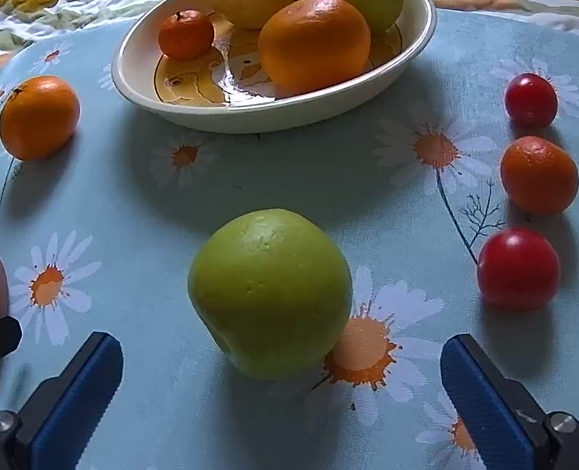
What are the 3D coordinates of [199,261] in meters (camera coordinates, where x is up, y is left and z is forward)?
(-0.008, 0.026, 0.114)

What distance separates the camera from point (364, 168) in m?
0.18

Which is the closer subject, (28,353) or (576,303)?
(576,303)

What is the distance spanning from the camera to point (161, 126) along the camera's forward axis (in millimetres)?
220

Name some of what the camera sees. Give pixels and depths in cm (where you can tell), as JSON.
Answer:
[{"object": "oval bowl", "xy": [176, 106]}, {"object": "green apple", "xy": [272, 292], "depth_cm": 10.4}]

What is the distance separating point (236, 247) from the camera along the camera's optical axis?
0.11 metres

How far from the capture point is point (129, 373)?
5.69 inches

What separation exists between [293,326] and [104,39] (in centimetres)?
34.5

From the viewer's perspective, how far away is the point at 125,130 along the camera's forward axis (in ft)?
0.74

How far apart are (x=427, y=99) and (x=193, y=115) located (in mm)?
125

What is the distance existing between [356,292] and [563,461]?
10.3cm

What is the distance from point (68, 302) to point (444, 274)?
6.67 inches

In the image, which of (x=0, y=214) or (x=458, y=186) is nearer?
(x=458, y=186)

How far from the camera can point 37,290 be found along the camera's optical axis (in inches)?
6.83

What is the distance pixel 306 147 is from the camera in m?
0.19

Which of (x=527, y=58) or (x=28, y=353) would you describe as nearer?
(x=28, y=353)

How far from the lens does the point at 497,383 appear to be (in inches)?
3.21

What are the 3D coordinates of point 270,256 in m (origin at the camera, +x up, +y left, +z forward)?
(-0.006, 0.005, 0.107)
